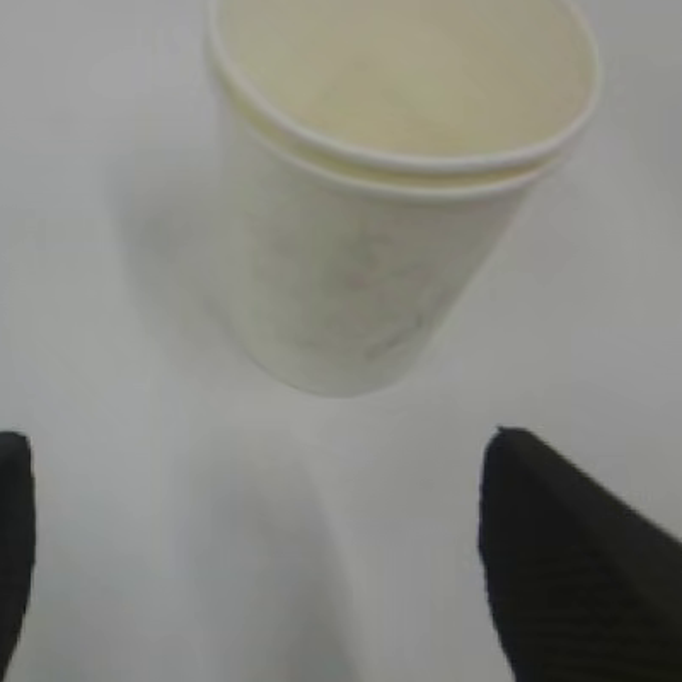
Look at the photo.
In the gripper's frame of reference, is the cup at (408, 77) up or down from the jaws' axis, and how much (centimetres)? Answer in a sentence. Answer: In tool coordinates, the vertical delta from the gripper's pointing axis to the cup at (408, 77) is 4.5 centimeters up.
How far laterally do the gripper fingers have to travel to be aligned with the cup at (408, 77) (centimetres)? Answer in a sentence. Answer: The lateral offset of the cup at (408, 77) from the gripper fingertips is 3.6 centimeters to the right.
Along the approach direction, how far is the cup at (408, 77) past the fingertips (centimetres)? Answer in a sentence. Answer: The approach-axis offset between the TCP and the cup at (408, 77) is 9.9 centimeters.
